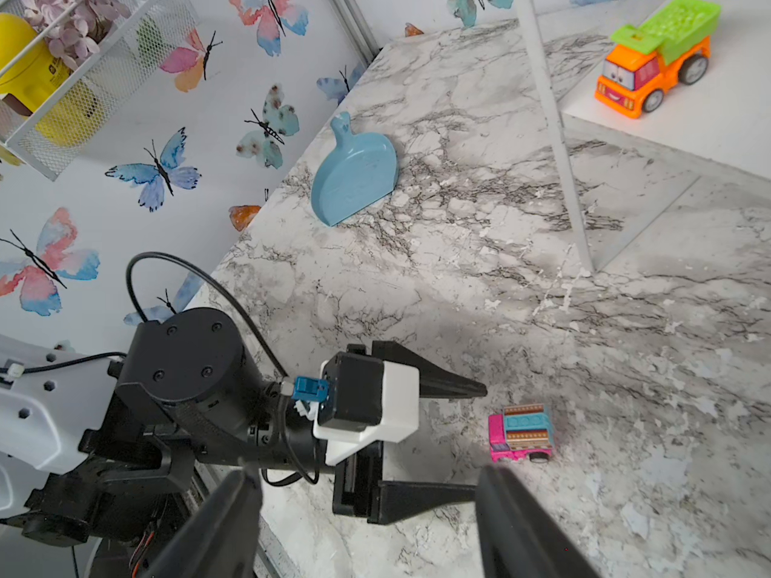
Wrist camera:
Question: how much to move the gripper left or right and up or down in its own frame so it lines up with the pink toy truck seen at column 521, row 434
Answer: Right by 11.1cm, then down by 13.5cm.

